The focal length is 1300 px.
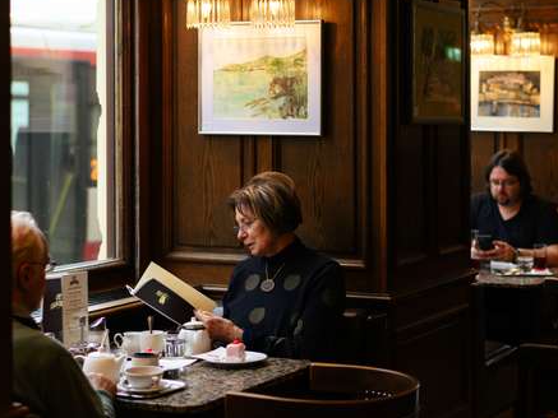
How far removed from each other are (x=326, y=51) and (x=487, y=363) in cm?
208

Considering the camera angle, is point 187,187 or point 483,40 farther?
point 483,40

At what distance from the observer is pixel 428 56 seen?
19.9 feet

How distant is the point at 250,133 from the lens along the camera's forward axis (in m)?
5.94

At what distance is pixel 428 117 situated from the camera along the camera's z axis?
6081mm

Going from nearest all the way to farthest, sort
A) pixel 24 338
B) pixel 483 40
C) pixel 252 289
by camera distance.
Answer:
pixel 24 338 → pixel 252 289 → pixel 483 40

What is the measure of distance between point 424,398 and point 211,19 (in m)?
2.08

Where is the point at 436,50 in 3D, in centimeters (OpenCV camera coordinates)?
(74, -75, 614)

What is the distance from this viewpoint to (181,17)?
610cm

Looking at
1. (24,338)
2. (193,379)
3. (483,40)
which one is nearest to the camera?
(24,338)

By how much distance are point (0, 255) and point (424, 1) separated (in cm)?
330

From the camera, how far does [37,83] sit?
5636 mm

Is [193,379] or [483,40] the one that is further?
[483,40]

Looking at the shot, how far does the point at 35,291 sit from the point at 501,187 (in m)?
4.44

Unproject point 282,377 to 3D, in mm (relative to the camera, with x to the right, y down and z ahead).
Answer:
(13, 588, 4529)

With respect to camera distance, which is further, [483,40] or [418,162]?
[483,40]

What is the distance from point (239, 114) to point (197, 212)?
0.53 m

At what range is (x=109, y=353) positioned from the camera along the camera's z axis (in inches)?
179

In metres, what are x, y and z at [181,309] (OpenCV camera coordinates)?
(-0.40, 0.41, 5.34)

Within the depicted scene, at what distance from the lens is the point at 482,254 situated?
7.39 meters

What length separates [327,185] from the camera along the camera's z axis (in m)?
5.87

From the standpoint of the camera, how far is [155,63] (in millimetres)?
6122

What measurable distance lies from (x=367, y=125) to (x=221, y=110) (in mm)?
700
